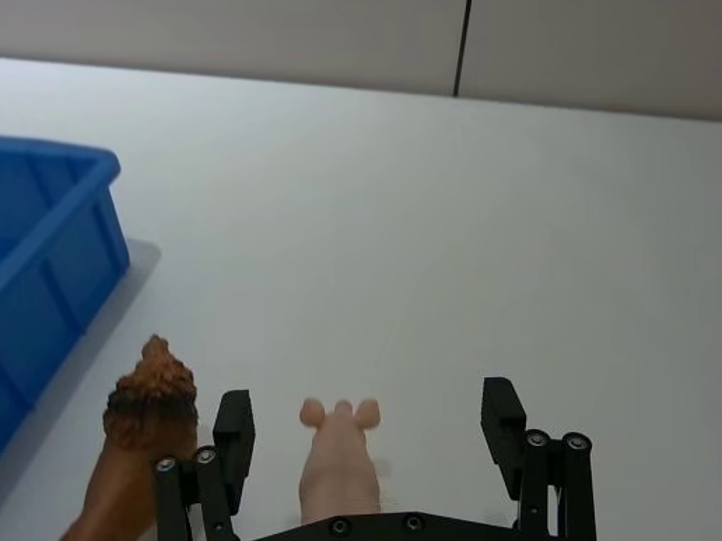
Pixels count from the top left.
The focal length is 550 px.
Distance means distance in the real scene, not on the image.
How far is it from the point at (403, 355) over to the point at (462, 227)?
11.6 centimeters
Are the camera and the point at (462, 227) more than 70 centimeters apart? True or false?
false
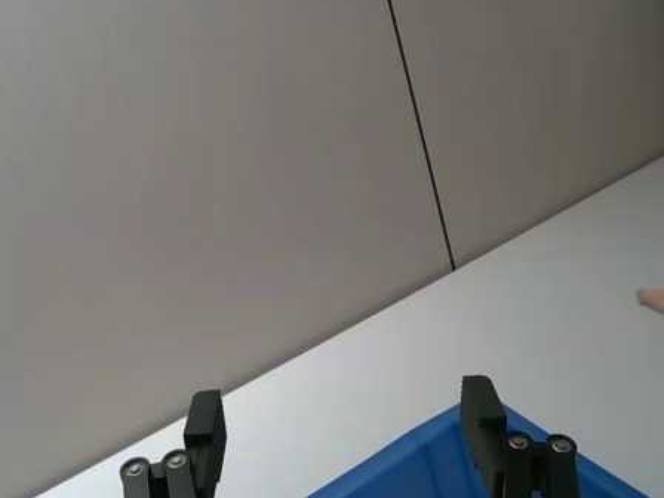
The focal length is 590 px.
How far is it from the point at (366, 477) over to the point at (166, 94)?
33.5 centimeters
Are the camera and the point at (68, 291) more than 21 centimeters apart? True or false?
true
